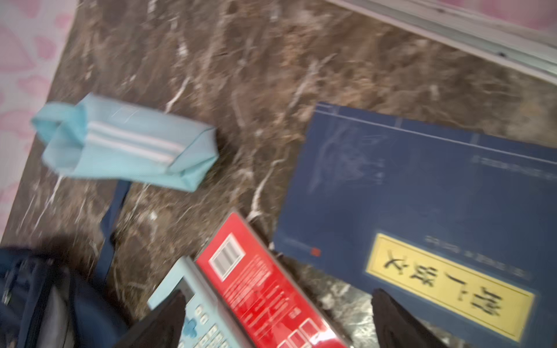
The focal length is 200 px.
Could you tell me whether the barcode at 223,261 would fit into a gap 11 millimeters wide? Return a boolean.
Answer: false
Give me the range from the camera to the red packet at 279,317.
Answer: around 183 millimeters
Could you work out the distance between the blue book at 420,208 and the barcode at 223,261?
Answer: around 187 millimeters
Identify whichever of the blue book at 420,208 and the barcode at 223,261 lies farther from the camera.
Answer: the barcode
